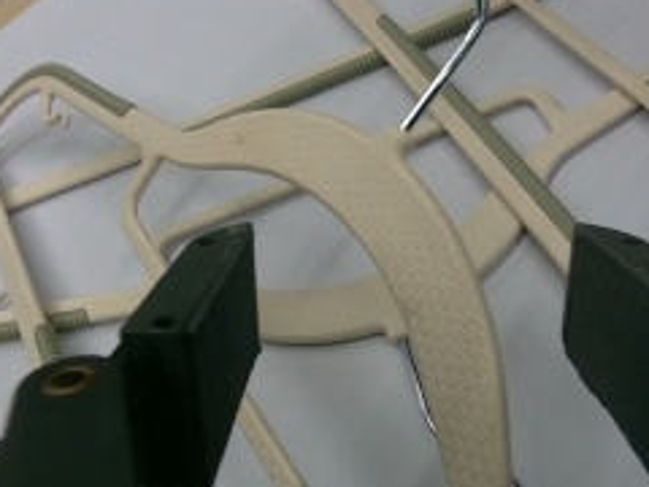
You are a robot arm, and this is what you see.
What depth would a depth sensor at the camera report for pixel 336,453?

16 cm

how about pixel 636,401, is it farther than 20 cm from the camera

no

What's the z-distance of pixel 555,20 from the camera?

22 cm

